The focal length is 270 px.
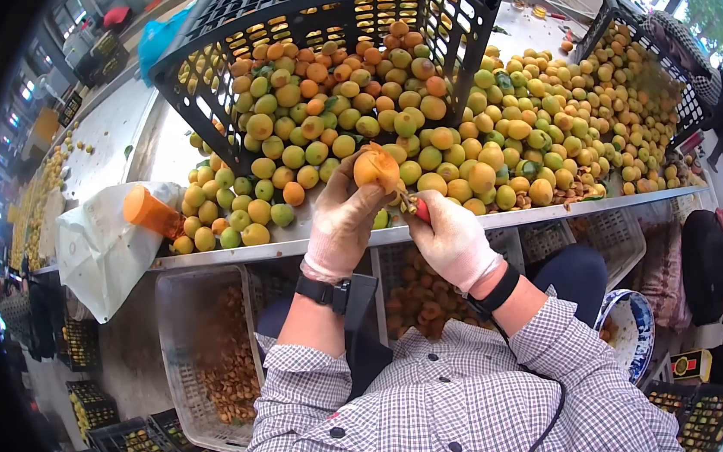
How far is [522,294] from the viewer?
25.9 centimetres

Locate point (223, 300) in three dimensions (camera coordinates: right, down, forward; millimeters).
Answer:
(-468, 245, 779)

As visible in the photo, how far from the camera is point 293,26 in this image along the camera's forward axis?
0.447 meters

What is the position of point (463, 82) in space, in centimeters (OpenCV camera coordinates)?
(17.2, -25.2, 39.1)

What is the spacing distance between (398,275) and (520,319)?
56.2 cm

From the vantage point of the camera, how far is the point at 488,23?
26.5cm

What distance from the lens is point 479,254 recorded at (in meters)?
0.277

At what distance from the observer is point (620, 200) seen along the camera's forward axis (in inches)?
15.25

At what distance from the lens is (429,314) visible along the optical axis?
2.336ft

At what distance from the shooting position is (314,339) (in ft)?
1.003

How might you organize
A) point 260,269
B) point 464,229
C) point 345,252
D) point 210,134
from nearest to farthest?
point 464,229 < point 345,252 < point 210,134 < point 260,269

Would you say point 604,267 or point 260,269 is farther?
point 260,269

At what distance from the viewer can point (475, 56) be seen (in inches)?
13.02

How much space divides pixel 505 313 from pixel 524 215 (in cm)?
21.9

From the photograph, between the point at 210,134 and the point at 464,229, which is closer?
the point at 464,229

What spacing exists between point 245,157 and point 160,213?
9.02 inches

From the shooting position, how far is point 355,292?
0.305 m

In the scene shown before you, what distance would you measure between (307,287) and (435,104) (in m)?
0.411

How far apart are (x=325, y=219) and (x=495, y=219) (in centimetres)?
28.5

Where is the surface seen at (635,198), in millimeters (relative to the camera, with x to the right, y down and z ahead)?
(684, -73, 396)

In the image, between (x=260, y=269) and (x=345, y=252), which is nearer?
(x=345, y=252)

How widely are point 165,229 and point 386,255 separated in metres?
0.625

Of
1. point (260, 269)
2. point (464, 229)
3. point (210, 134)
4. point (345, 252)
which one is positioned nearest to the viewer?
point (464, 229)
